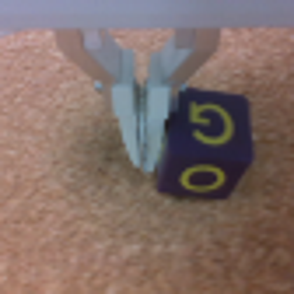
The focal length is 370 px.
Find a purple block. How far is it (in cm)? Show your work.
Position in the image: (204, 148)
Edge pixels: (170, 140), (249, 150)
Size in the image = sqrt((249 - 170)**2 + (150 - 140)**2) = 80 px
Physical size ~ 3.4 cm
Depth = focal length * physical size / size in the image = 370 * 3.4 / 80 = 15.7 cm
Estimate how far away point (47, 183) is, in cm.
20.2
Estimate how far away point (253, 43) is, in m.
0.218
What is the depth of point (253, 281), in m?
0.151
